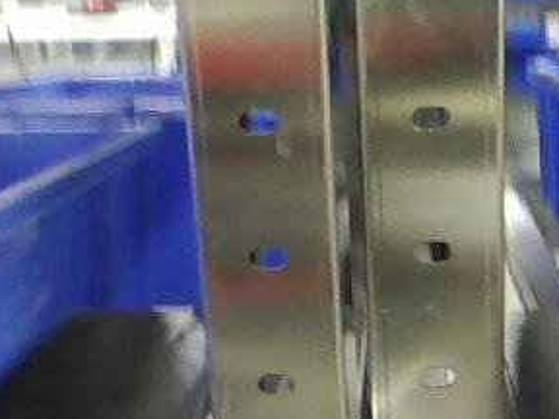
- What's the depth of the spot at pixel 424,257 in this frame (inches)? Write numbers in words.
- thirteen inches
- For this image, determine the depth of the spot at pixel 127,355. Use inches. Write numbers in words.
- four inches
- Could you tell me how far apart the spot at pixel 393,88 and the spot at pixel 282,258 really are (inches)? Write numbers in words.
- three inches
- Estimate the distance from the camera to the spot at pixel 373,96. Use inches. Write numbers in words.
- twelve inches
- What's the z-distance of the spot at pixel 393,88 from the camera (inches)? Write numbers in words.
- twelve inches
